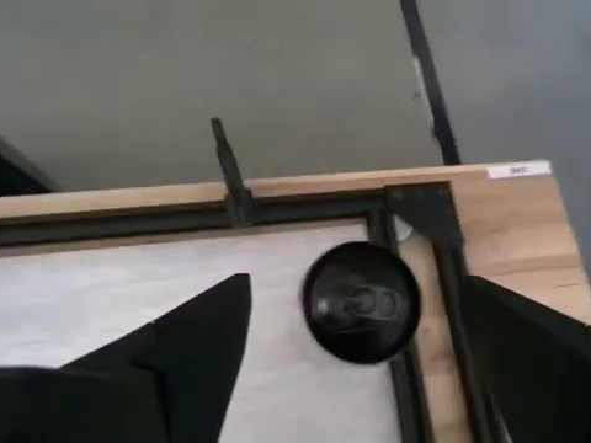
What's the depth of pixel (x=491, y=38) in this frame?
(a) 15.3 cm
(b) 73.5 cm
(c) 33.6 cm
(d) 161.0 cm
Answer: (d) 161.0 cm
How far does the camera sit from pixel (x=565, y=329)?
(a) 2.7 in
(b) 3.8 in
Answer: (a) 2.7 in
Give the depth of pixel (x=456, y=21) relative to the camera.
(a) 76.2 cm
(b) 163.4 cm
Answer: (b) 163.4 cm
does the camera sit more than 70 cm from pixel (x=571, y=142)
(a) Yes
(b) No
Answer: (a) Yes
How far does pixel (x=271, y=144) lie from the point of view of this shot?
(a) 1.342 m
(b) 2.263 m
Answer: (a) 1.342 m
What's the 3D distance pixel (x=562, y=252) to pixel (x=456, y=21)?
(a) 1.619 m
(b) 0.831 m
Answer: (a) 1.619 m
